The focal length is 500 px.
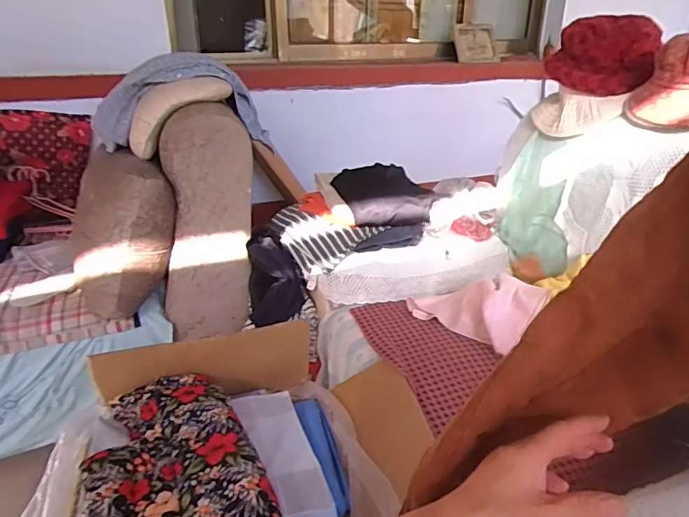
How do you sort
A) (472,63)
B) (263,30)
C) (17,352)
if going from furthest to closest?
(472,63)
(263,30)
(17,352)

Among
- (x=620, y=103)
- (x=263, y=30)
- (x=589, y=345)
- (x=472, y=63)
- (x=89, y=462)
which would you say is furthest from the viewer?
(x=472, y=63)

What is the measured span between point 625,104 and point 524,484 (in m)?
0.97

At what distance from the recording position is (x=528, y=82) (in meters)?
2.48

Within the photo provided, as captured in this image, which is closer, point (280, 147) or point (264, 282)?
point (264, 282)

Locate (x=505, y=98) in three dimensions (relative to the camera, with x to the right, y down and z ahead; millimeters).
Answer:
(795, -788, 2457)

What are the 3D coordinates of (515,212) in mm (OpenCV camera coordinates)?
(451, -123, 1314)

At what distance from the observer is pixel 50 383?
124.7 centimetres

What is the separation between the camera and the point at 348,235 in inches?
48.30

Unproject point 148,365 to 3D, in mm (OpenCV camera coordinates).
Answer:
(-332, 181, 842)

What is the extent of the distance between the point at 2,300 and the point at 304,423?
866 mm

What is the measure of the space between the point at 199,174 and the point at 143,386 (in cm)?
52.2

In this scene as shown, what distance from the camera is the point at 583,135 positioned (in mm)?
1104

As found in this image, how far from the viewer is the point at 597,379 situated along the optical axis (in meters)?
0.41

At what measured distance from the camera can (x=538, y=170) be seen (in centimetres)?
123.5

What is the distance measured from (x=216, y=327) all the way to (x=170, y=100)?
1.915 ft

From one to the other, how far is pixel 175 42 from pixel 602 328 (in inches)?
87.20

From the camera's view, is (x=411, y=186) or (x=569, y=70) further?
(x=411, y=186)

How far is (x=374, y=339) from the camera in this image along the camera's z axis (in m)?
1.04

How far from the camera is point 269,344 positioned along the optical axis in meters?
0.92

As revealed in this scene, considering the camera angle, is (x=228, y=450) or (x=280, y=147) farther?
(x=280, y=147)

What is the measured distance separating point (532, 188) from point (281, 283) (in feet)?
2.22

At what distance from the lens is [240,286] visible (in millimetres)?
1312
